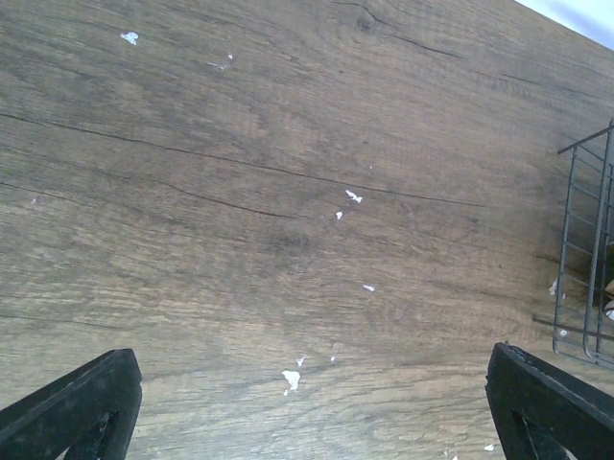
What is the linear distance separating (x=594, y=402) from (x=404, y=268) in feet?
0.787

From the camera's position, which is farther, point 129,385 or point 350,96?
point 350,96

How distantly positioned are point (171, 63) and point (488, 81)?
0.286m

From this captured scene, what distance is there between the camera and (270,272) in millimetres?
259

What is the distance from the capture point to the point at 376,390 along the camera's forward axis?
11.14 inches

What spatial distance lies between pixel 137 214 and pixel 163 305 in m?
0.058

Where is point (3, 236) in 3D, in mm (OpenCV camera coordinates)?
(-169, 2, 204)

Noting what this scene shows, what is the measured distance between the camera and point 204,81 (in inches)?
9.95

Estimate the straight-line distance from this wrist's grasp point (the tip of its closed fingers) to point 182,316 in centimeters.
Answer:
16.3

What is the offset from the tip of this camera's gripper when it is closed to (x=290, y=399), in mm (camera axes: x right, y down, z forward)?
(-15, 79, 162)

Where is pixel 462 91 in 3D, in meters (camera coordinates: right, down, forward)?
(0.139, -0.130, 0.342)

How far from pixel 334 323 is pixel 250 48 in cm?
20.7

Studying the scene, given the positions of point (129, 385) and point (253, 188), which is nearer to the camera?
point (129, 385)

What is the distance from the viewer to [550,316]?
1.185 ft

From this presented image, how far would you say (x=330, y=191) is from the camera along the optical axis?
0.925ft

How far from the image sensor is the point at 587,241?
0.392 m

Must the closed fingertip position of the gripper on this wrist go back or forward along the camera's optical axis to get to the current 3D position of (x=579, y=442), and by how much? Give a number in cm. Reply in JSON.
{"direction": "back", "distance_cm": 3.2}

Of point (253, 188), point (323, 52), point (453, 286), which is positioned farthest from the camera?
point (453, 286)

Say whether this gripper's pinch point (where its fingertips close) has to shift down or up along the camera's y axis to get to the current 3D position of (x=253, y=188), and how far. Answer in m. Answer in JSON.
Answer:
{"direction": "up", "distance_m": 0.066}

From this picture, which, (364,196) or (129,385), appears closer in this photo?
(129,385)

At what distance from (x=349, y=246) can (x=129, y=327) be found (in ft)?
0.518

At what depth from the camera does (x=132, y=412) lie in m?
0.092

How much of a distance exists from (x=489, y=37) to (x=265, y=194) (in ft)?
0.920

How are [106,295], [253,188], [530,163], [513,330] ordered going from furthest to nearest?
[530,163] > [513,330] > [253,188] > [106,295]

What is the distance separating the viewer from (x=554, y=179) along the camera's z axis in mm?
379

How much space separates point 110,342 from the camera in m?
0.219

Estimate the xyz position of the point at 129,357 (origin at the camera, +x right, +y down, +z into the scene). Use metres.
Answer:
(-0.044, 0.030, 0.091)
